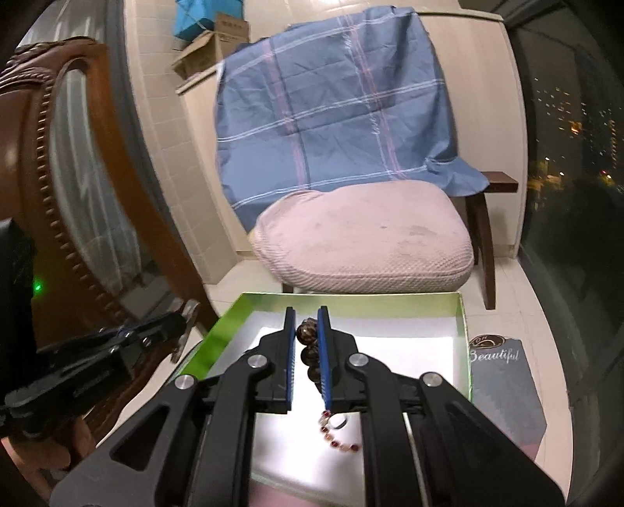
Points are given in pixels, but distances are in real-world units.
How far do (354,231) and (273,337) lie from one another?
301 millimetres

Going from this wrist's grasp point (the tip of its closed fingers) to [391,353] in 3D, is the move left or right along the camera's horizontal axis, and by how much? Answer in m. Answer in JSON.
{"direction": "right", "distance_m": 0.095}

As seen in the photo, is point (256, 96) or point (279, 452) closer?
point (279, 452)

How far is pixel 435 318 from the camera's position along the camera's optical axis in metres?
0.228

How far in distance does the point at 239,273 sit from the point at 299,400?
3.926 ft

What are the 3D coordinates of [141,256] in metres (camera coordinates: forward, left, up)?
(1.256, 1.052, -0.015)

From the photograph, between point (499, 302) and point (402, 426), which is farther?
point (499, 302)

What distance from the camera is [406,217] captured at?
37.0cm

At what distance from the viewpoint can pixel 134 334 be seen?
11.8 cm

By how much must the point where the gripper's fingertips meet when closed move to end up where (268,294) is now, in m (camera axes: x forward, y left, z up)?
(0.173, 0.052, -0.016)

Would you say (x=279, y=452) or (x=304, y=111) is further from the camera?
(x=304, y=111)

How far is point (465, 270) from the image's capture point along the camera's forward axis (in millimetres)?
266

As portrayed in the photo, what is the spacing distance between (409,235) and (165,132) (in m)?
1.216

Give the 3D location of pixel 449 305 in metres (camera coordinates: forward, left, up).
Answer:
(0.214, -0.147, -0.054)

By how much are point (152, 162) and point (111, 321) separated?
1113mm

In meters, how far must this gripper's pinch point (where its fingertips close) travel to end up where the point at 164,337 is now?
0.102

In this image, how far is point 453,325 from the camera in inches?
8.72

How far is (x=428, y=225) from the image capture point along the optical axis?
13.11 inches

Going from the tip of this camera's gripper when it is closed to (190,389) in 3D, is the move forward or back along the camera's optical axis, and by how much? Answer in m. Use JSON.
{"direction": "back", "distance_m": 0.073}

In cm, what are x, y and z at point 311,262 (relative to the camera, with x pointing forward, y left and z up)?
(33.6, -0.4, -1.2)

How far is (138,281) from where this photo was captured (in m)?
1.228

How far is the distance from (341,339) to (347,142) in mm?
860

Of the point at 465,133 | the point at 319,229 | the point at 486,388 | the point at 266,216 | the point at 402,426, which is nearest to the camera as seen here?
the point at 402,426

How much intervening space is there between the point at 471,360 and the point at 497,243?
980mm

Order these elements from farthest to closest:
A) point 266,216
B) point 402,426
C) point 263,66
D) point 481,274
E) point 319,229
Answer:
point 481,274, point 263,66, point 266,216, point 319,229, point 402,426

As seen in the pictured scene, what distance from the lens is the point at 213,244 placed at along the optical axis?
4.248 feet

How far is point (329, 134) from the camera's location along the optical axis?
32.26 inches
